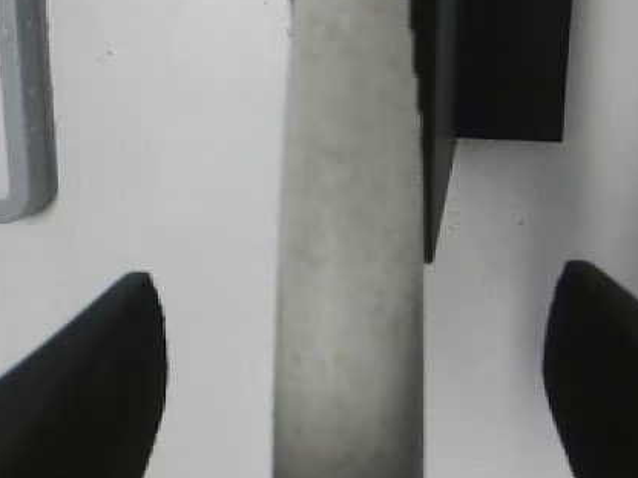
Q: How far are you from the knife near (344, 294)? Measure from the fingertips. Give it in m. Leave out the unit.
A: 0.036
